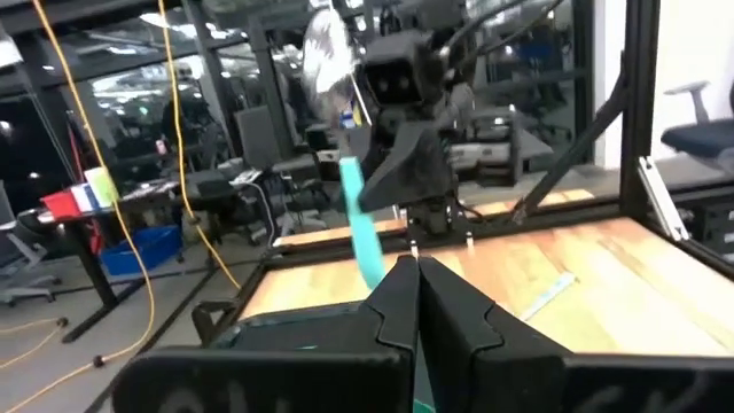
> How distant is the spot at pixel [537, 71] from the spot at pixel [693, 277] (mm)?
3444 millimeters.
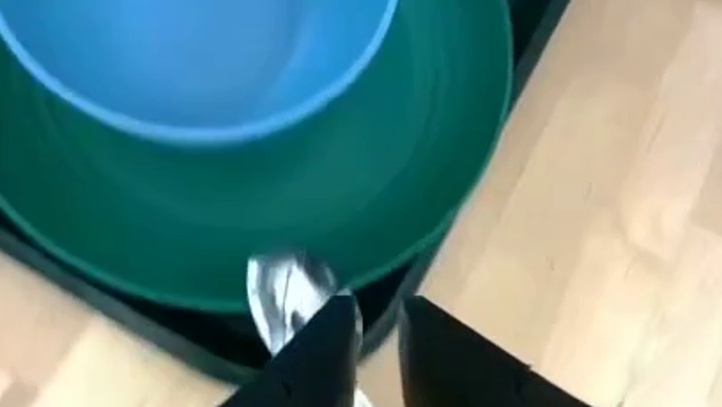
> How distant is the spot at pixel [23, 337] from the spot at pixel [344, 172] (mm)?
166 millimeters.
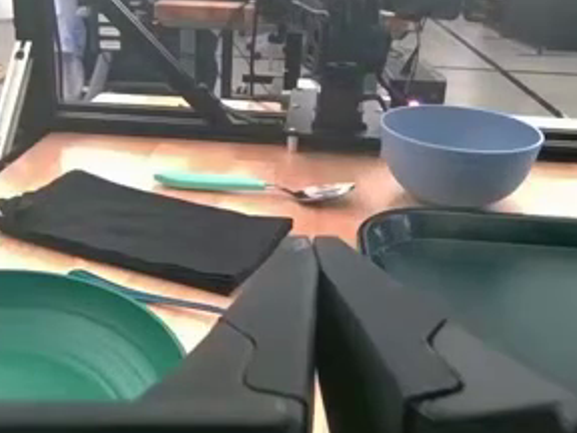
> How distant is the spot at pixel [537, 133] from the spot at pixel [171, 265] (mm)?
364 millimeters.
